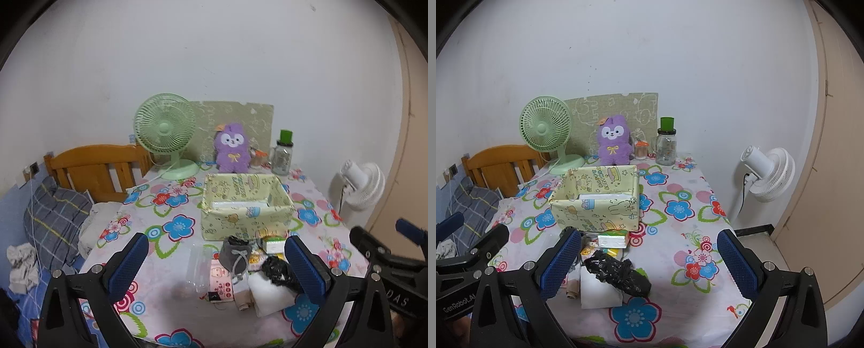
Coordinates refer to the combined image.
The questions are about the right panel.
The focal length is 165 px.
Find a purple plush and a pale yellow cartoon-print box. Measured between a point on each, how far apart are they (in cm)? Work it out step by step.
Purple plush: pixel (614, 140), depth ≈ 62.6 cm
Pale yellow cartoon-print box: pixel (596, 211), depth ≈ 32.8 cm
Offset across the image ≈ 22.9 cm
Depth offset = 62.6 − 32.8 = 29.8 cm
Straight-line distance = √(offset across the image² + depth offset²) = √(22.9² + 29.8²) = 37.6 cm
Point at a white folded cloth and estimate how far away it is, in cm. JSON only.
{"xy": [599, 292], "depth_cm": 22.3}
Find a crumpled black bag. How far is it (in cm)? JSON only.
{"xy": [618, 275], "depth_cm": 23.0}
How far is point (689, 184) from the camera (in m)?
0.544
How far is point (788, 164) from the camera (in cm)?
52.3
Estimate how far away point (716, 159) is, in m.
0.806
